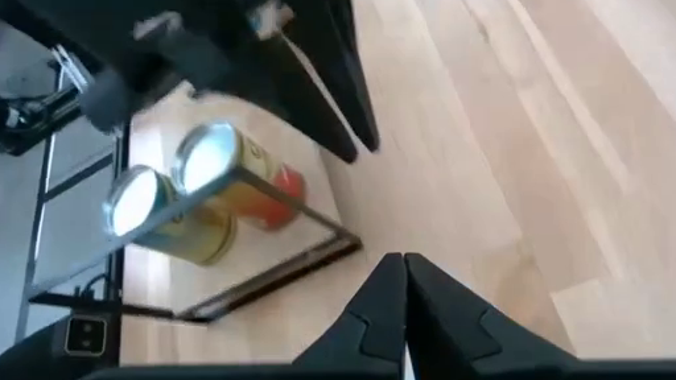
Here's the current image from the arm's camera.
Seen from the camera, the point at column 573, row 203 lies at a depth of 13 in.
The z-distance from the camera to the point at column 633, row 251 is 12 in.
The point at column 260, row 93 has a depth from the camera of 8 in.
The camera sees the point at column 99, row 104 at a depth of 8 in.
